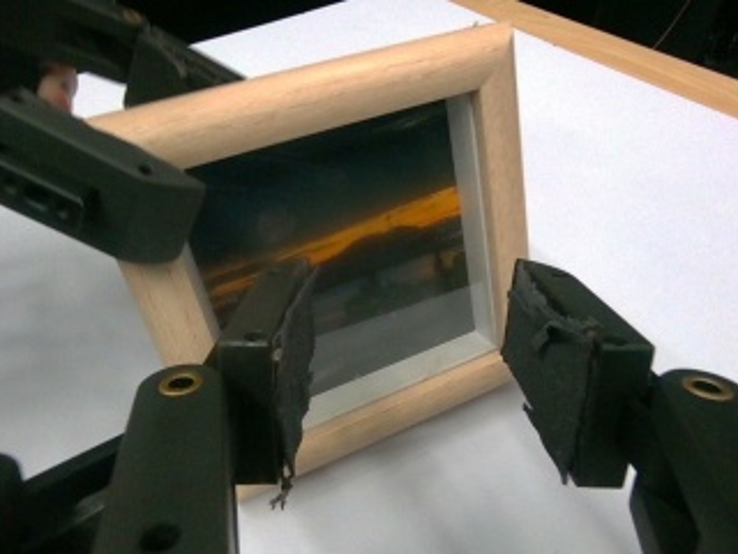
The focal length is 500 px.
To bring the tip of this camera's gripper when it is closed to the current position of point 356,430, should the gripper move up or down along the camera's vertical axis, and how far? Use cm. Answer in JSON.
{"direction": "down", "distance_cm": 4.4}

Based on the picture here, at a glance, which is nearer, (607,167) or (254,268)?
(254,268)

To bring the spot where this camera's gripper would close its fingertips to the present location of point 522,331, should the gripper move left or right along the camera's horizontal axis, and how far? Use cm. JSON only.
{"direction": "right", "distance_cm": 2.2}

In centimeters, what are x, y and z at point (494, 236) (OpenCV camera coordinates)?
(4.1, -1.3, 16.3)

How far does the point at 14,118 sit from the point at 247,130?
0.04 meters

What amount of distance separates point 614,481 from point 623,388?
0.052ft

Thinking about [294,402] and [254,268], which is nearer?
[294,402]

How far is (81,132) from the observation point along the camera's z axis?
3.85 inches

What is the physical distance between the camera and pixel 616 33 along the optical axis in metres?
1.29

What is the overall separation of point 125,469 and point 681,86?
47.0 cm

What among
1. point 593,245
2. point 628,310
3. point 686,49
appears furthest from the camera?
point 686,49

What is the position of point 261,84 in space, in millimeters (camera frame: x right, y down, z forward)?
(-26, -47, 121)

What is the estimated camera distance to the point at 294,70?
0.420 feet

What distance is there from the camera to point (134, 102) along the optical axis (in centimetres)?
15.2

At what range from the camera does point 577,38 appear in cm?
46.5

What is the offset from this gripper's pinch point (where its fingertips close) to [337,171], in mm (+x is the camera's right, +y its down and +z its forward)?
(-16, -36, 29)

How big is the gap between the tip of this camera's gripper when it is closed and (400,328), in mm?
58

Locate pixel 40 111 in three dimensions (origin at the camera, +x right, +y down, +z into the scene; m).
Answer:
(-0.064, -0.032, 0.096)

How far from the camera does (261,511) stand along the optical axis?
0.17 metres

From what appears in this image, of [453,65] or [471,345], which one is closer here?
[453,65]

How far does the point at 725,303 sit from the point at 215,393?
23.3cm

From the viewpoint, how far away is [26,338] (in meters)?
0.22

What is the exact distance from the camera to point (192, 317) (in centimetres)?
11.9

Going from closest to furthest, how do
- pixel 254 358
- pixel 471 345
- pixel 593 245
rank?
1. pixel 254 358
2. pixel 471 345
3. pixel 593 245

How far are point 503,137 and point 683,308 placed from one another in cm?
13.2

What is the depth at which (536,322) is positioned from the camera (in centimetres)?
8.9

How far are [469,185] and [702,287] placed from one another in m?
0.14
